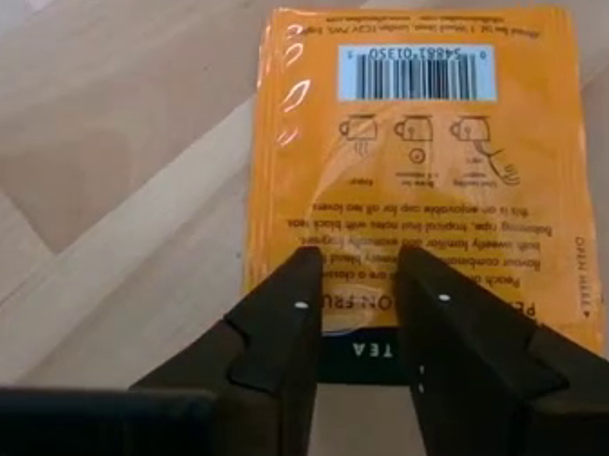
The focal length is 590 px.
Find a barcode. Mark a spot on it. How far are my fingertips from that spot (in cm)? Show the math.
Where the fingertips would meet: at (348, 280), depth ≈ 11.0 cm
Barcode: at (419, 69), depth ≈ 10.4 cm
Ahead = object depth − fingertip depth = 10.4 − 11.0 = -0.6 cm
Right of the fingertips ≈ 1.2 cm
Down from the fingertips ≈ -3.8 cm
Distance = √(ahead² + right² + down²) = √((-0.6)² + 1.2² + (-3.8)²) = 4.0 cm
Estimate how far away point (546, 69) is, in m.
0.10
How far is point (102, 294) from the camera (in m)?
0.09
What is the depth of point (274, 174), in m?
0.10
